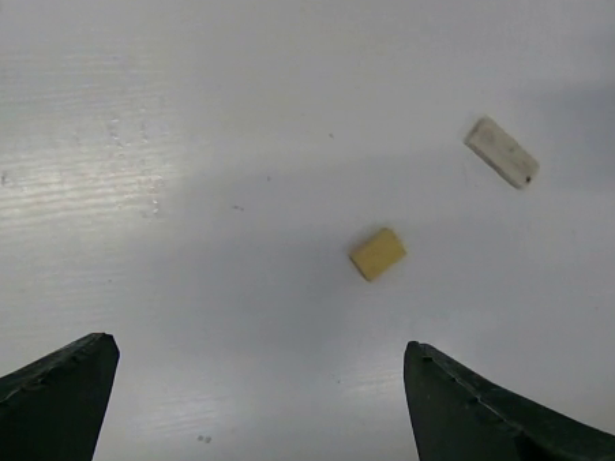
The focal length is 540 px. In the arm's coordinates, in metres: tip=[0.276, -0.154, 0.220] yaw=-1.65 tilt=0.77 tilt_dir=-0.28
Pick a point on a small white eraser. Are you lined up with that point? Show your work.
Small white eraser: at (488, 141)
Going straight down, the gripper lands at: (208, 275)
Gap right in the image ≈ 0.189 m
Gap up in the image ≈ 0.091 m
Image right, in the arm's axes = (cos(yaw), sin(yaw)) = (cos(-1.65), sin(-1.65)) = (-0.079, -0.997)
Image up, in the arm's axes = (-sin(yaw), cos(yaw)) = (0.997, -0.079)
Move = gap right × image right + gap up × image up = 0.189 × (-0.079, -0.997) + 0.091 × (0.997, -0.079) = (0.076, -0.196) m
New position = tip + move = (0.276, -0.154) + (0.076, -0.196) = (0.352, -0.350) m
Length of the move = √(0.076² + (-0.196)²) = 0.210 m
Lined up (within 0.02 m)? 0.210 ≥ 0.02, so no
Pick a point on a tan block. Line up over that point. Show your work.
Tan block: at (382, 250)
Going straight down, the gripper lands at: (208, 275)
Gap right in the image ≈ 0.115 m
Gap up in the image ≈ 0.017 m
Image right, in the arm's axes = (cos(yaw), sin(yaw)) = (cos(-1.65), sin(-1.65)) = (-0.079, -0.997)
Image up, in the arm's axes = (-sin(yaw), cos(yaw)) = (0.997, -0.079)
Move = gap right × image right + gap up × image up = 0.115 × (-0.079, -0.997) + 0.017 × (0.997, -0.079) = (0.008, -0.116) m
New position = tip + move = (0.276, -0.154) + (0.008, -0.116) = (0.284, -0.270) m
Length of the move = √(0.008² + (-0.116)²) = 0.116 m
Lined up already (within 0.02 m)? 0.116 ≥ 0.02, so no
